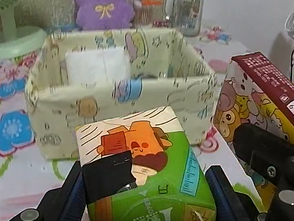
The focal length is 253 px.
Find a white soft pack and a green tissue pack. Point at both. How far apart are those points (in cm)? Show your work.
White soft pack: at (96, 64), depth ~ 34.9 cm
Green tissue pack: at (150, 181), depth ~ 10.0 cm
Difference in the image plane ~ 11.1 cm
Depth difference = 34.9 - 10.0 = 24.9 cm
Distance = sqrt(difference in the image plane**2 + depth difference**2) = sqrt(11.1**2 + 24.9**2) = 27.3 cm
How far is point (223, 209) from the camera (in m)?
0.086
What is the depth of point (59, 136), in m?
0.254
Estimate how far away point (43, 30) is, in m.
0.598
